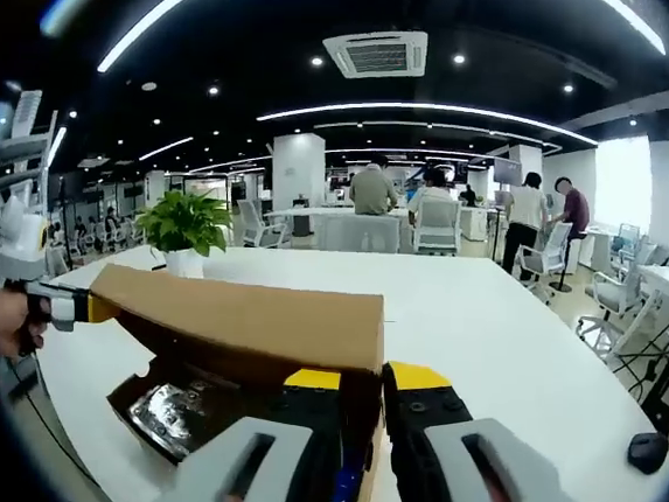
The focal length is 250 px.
**How far back from the lens is the spot at (x=200, y=374)? Roughly is fine.**
Approx. 26 cm.

**Compute the depth of the spot at (x=392, y=194) in camera coordinates. Roughly is fine.**
Approx. 278 cm.

**Taking depth into account, what's the distance between the spot at (x=392, y=194) and the spot at (x=200, y=374)? Roughly is fine.**
Approx. 279 cm.

